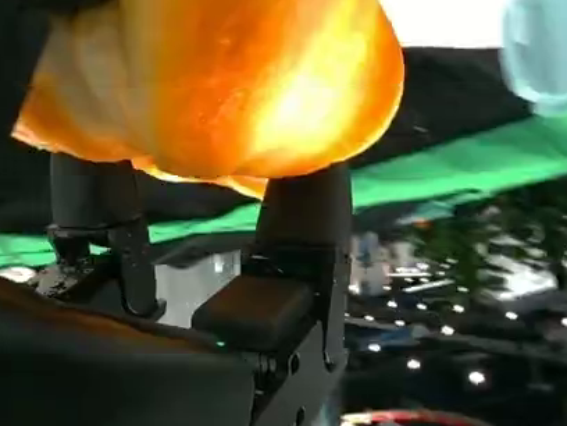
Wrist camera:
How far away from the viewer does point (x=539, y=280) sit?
About 4.40 m.
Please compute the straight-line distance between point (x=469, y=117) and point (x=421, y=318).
About 4.48 m.
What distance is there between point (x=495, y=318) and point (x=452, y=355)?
About 0.51 m.
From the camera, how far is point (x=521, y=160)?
About 0.94 m.
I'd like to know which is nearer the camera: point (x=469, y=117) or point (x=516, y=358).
Point (x=469, y=117).
